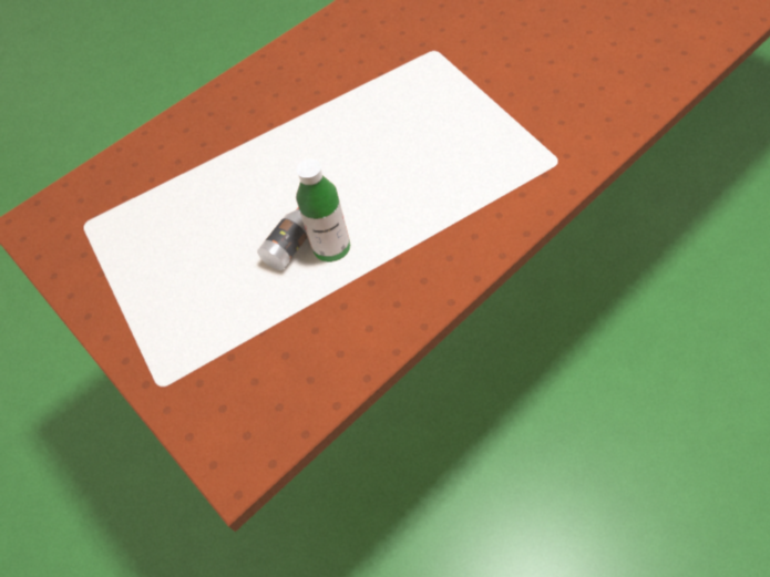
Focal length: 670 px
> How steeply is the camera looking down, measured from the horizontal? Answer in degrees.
56
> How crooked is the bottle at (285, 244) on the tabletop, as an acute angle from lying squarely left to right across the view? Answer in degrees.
60
